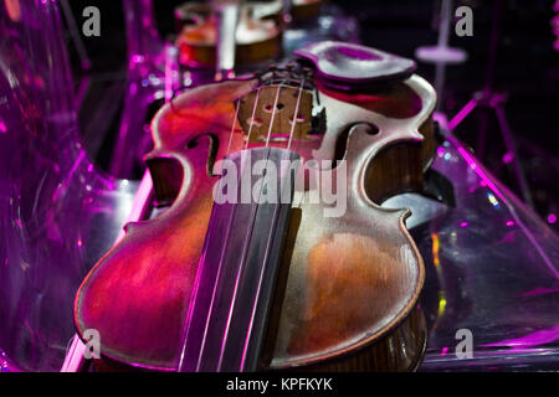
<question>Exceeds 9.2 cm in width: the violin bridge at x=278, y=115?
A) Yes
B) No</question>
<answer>B</answer>
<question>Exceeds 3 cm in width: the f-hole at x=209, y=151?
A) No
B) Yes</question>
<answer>A</answer>
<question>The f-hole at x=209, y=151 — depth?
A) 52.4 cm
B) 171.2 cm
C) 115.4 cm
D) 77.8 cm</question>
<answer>A</answer>
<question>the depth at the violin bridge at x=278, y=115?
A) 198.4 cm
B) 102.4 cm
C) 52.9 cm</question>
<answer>C</answer>
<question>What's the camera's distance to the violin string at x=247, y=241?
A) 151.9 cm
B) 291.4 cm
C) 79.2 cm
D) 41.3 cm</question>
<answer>D</answer>
